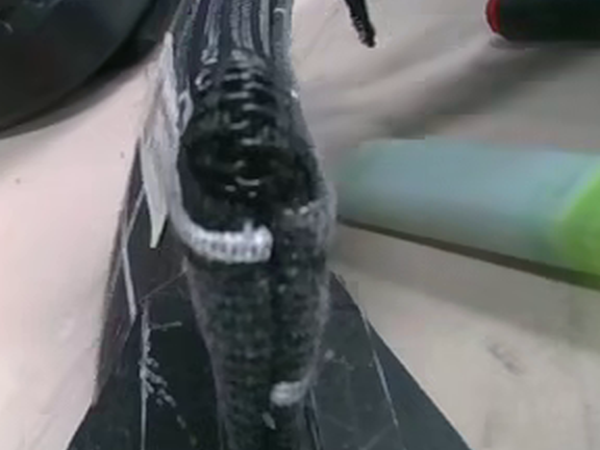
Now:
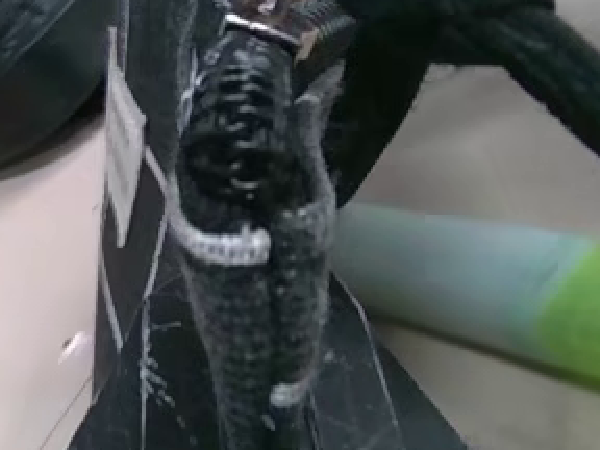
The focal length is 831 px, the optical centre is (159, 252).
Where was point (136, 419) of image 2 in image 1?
on the gripper
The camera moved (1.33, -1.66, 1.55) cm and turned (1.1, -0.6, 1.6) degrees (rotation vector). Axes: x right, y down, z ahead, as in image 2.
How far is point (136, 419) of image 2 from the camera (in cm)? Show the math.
In image 1: it moves with the camera, so can't triangulate
Depth by eye ~ 6.7 cm
